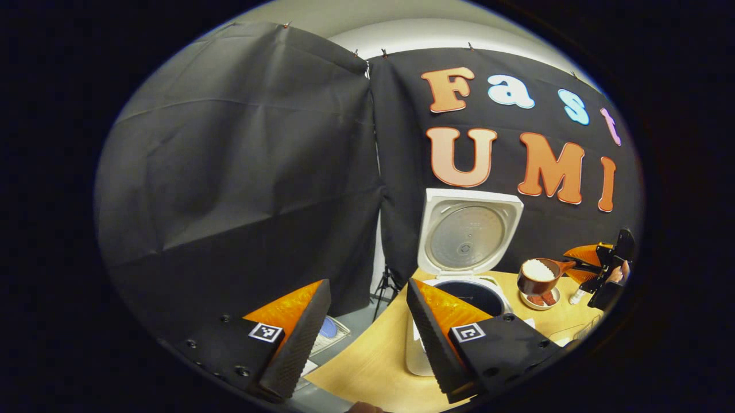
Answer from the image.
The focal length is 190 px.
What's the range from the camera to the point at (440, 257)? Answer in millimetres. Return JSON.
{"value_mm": 414}
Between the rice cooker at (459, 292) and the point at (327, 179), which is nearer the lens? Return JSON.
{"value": "rice cooker at (459, 292)"}
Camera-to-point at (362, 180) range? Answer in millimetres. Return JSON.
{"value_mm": 901}
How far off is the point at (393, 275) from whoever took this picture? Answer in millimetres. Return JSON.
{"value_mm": 1202}
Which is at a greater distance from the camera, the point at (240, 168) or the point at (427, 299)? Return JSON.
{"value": "point at (240, 168)"}
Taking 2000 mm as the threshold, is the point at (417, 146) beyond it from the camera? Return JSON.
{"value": false}
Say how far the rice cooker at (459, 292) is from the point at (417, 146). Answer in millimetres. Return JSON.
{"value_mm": 805}
